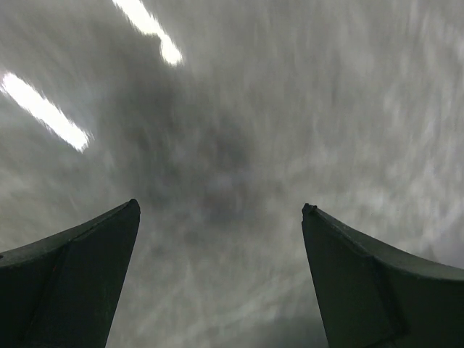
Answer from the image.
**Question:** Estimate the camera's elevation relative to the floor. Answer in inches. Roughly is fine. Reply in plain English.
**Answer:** It's 8 inches up.

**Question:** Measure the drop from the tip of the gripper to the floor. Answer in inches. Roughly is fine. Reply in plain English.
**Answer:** I'd estimate 3 inches.

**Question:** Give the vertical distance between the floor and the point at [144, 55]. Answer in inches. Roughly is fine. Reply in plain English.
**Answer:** It's 0 inches up.

